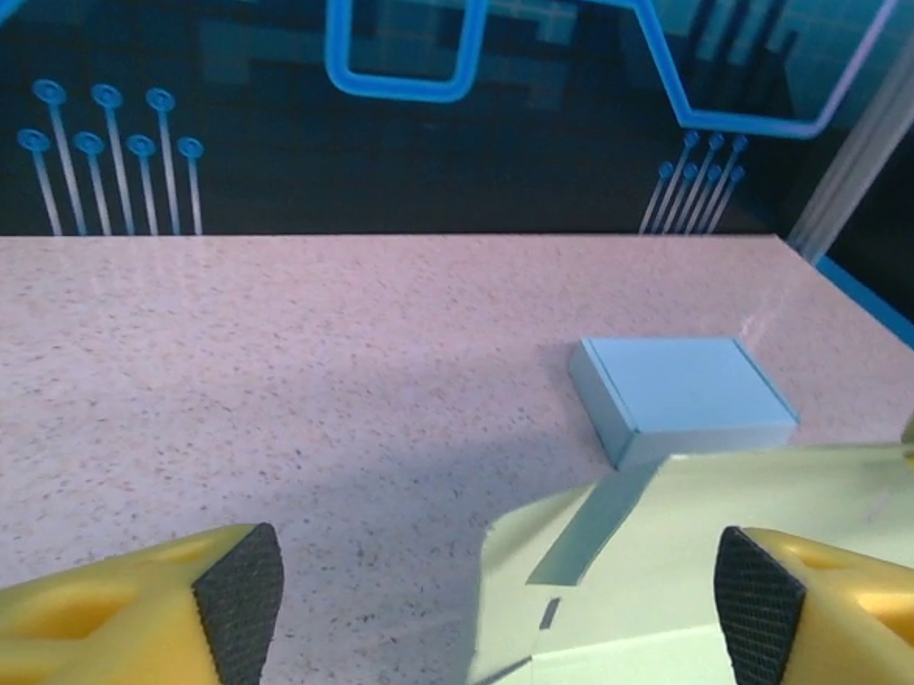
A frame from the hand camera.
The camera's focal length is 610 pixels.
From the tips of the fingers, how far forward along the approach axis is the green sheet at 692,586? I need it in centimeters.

That'd be 10.9 centimeters.

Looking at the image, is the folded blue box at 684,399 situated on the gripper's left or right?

Right, judging by the image.

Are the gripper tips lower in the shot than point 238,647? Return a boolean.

False.

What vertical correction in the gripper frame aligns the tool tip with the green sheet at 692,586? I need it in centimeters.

The TCP, moving up or down in the gripper's own frame to center on the green sheet at 692,586, needs to go 13.2 centimeters down.

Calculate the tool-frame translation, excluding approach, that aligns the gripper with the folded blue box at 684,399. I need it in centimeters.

It's 14.1 centimeters right and 18.0 centimeters down in the gripper's frame.

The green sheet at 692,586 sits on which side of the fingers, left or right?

Right, as far as I can tell.

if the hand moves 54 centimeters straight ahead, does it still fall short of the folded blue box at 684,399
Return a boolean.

false

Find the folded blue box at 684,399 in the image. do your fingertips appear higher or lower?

The fingertips are lower in the image.

